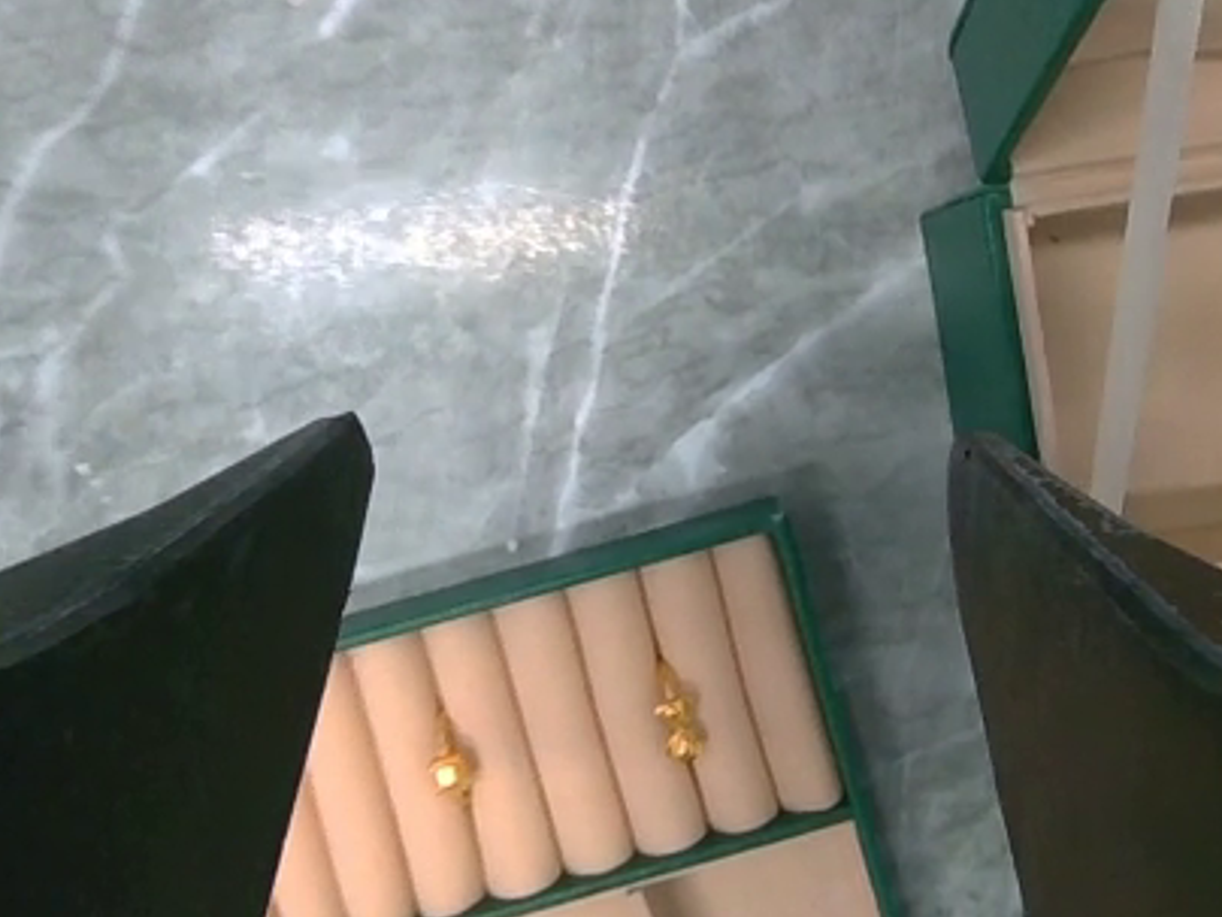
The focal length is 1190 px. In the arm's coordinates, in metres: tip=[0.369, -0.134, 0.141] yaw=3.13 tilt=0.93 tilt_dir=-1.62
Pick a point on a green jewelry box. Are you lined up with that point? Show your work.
Green jewelry box: at (676, 867)
Where the gripper would land if it went straight down: (654, 413)
Gap right in the image ≈ 0.006 m
Gap up in the image ≈ -0.097 m
Image right, in the arm's axes = (cos(yaw), sin(yaw)) = (cos(3.13), sin(3.13)) = (-1.000, 0.012)
Image up, in the arm's axes = (-sin(yaw), cos(yaw)) = (-0.012, -1.000)
Move = gap right × image right + gap up × image up = 0.006 × (-1.000, 0.012) + (-0.097) × (-0.012, -1.000) = (-0.005, 0.097) m
Goal = tip + move = (0.369, -0.134) + (-0.005, 0.097) = (0.364, -0.037) m
Length of the move = √((-0.005)² + 0.097²) = 0.097 m
Lined up (within 0.02 m)? 0.097 ≥ 0.02, so no
